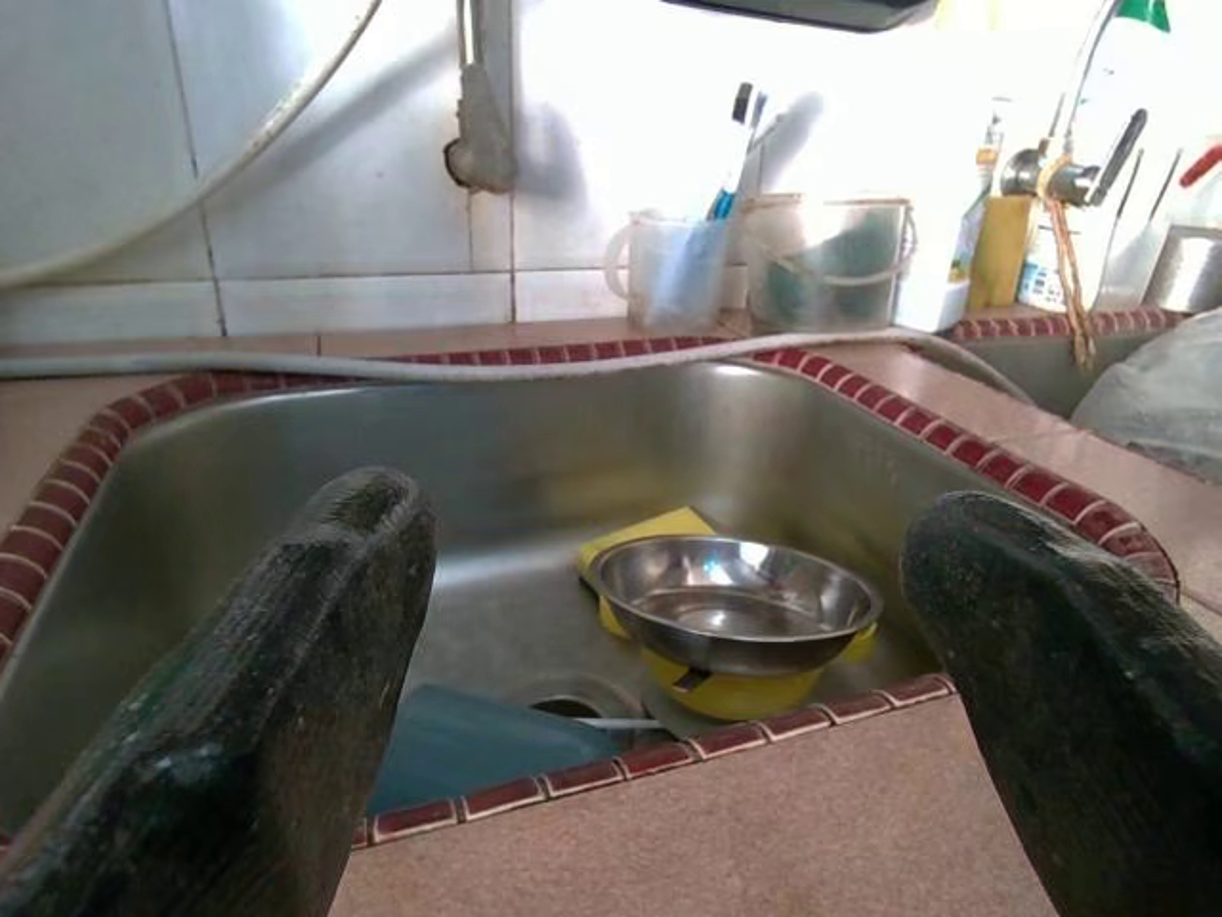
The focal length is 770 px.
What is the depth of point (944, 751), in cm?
19.3
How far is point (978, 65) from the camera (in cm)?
50.2
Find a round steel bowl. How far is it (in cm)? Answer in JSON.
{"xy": [732, 606], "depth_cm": 42.5}
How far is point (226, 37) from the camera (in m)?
0.43
